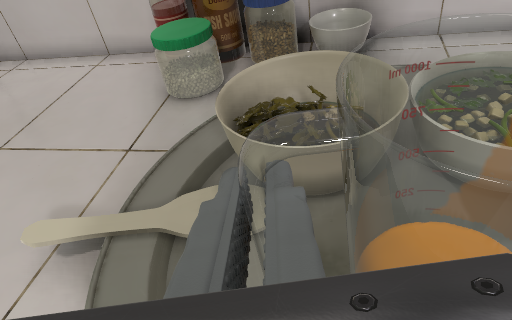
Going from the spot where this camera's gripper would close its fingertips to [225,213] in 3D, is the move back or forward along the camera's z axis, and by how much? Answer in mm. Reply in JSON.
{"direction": "back", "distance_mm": 52}

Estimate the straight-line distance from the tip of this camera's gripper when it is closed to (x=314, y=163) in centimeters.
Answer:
11.9

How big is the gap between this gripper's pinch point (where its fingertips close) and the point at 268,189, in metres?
0.037

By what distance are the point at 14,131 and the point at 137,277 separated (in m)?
0.388

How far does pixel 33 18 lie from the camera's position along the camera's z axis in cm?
72.0

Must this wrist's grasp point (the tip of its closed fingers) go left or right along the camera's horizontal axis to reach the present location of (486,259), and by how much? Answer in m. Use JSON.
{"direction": "right", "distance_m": 0.041}

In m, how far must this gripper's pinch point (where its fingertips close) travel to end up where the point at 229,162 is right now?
0.223

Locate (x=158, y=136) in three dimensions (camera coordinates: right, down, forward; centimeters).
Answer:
(-12.5, -3.0, 47.4)

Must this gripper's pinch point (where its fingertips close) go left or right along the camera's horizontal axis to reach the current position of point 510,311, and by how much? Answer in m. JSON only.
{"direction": "right", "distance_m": 0.038}

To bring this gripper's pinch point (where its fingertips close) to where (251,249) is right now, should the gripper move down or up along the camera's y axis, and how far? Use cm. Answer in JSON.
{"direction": "down", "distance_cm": 6.2}

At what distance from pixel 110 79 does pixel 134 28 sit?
0.121 m

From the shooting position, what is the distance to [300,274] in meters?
0.092

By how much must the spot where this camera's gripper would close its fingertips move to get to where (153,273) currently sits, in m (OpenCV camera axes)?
(-0.083, 0.077, 0.109)

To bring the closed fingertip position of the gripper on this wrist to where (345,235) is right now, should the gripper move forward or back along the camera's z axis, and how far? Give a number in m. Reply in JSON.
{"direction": "forward", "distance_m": 0.122}

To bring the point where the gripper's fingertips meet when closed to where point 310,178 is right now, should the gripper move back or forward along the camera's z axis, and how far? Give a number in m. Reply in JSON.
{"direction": "forward", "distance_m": 0.125}

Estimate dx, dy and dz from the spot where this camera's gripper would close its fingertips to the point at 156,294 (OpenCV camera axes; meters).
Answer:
(-0.078, 0.090, 0.097)

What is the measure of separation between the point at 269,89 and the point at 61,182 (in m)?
0.263

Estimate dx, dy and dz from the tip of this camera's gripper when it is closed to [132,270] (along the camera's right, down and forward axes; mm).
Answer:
(-99, 74, 107)

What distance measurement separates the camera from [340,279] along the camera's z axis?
7.1 centimetres

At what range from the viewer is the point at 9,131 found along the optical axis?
54.4cm
